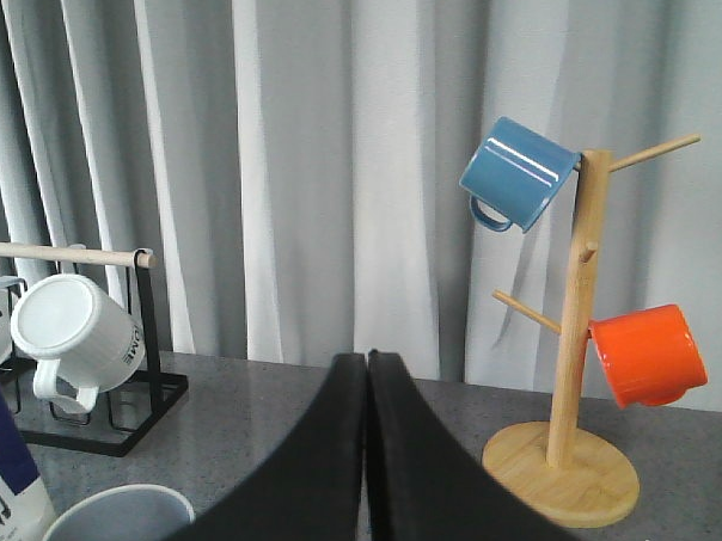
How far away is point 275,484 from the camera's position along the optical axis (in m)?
0.074

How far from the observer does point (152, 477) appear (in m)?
0.534

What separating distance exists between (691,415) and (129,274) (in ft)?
2.022

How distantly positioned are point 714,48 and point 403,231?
33.2 centimetres

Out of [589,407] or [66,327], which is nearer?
[66,327]

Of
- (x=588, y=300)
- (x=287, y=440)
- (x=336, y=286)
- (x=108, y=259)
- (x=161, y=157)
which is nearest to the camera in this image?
(x=287, y=440)

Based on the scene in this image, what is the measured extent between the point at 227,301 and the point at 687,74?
566 millimetres

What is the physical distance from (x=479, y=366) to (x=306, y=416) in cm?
61.4

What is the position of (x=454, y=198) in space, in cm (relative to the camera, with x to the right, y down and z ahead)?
(10.5, -8.0, 65.3)

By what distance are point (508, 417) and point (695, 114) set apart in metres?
0.344

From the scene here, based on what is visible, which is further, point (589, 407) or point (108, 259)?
point (589, 407)

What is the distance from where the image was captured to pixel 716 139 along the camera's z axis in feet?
1.767

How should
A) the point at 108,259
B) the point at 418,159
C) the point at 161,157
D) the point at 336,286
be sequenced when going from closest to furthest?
1. the point at 108,259
2. the point at 418,159
3. the point at 161,157
4. the point at 336,286

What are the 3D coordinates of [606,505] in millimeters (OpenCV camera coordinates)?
(198, 189, 483)

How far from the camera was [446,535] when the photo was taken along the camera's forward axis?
59 millimetres

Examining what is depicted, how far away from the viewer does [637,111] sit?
0.578 m

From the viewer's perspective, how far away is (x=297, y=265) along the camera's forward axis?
2.310 ft

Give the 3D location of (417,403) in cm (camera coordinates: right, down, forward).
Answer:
(0.9, 2.1, 9.5)

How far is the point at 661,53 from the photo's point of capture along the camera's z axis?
21.90 inches

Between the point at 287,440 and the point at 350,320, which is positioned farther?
the point at 350,320

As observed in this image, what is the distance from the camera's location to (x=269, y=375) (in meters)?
0.706

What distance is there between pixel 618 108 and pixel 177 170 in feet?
1.555

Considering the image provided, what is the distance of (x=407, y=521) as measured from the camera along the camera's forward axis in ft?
0.207
